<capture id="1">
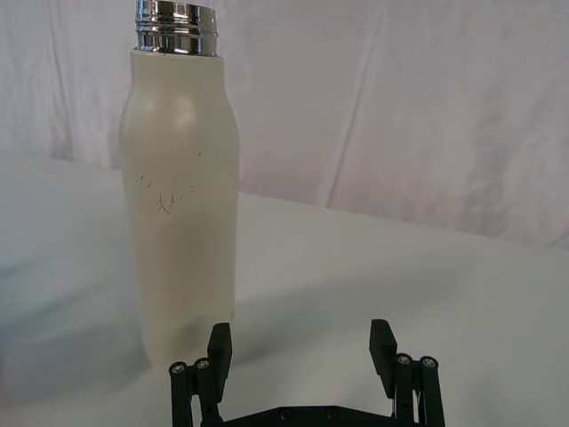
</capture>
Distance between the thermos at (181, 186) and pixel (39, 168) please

It's about 551 mm.

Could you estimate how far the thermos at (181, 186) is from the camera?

175 mm or so.

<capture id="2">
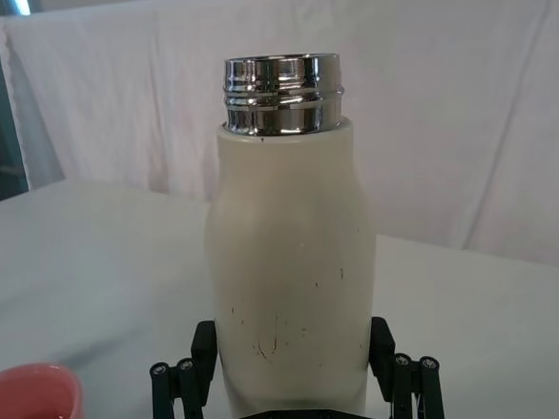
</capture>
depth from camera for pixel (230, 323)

Around 142 mm.

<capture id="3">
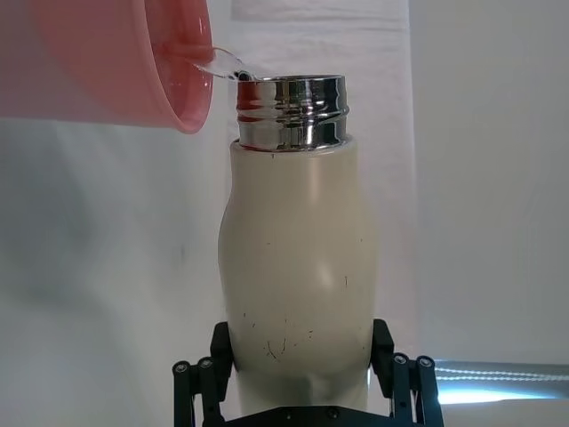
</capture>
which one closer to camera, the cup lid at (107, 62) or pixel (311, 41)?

The cup lid at (107, 62), I think.

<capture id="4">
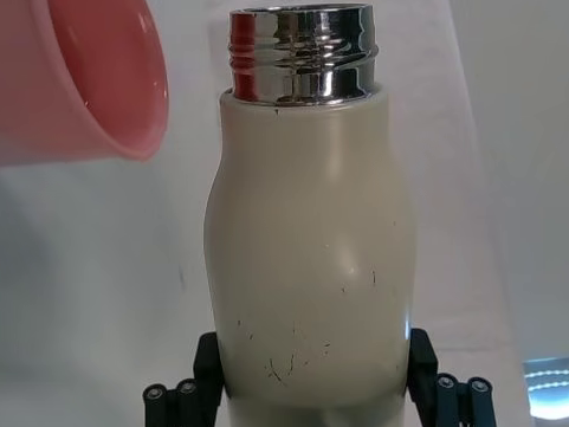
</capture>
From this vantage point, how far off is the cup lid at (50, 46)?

99 mm.

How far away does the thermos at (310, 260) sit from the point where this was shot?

It's about 124 mm away.

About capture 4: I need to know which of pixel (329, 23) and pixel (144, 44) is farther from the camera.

It would be pixel (144, 44).

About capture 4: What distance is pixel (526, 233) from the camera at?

Its depth is about 585 mm.

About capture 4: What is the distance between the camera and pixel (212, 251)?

Depth: 140 mm.

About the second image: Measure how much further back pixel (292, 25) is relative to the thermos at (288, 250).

Estimated 367 mm.

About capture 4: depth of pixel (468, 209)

The depth is 544 mm.

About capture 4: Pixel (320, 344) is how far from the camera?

Roughly 136 mm from the viewpoint.

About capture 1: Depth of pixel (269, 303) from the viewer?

About 321 mm.

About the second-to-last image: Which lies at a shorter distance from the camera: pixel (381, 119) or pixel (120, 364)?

Pixel (120, 364).

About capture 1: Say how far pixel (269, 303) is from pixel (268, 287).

22 mm

